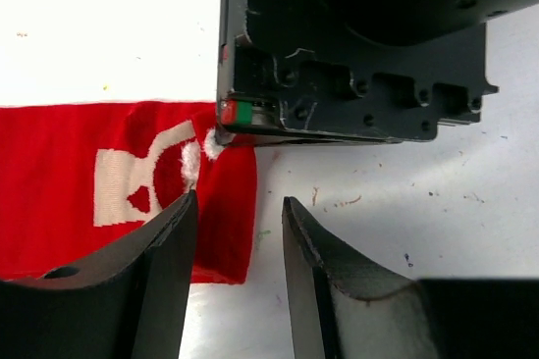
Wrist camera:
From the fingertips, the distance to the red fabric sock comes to 95 millimetres.
